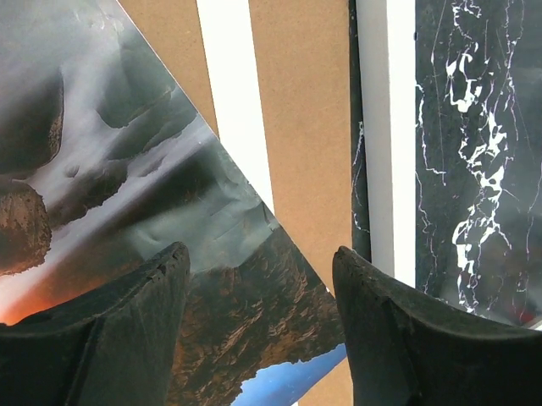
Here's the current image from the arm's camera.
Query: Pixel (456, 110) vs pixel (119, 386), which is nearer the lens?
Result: pixel (119, 386)
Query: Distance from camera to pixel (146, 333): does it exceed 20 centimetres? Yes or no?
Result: no
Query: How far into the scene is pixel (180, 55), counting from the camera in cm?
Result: 17.0 centimetres
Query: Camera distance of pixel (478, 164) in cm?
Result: 28.9 centimetres
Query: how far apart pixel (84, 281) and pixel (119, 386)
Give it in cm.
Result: 12.2 centimetres
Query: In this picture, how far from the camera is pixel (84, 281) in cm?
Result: 18.4 centimetres
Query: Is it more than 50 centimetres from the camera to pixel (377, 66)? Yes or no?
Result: no
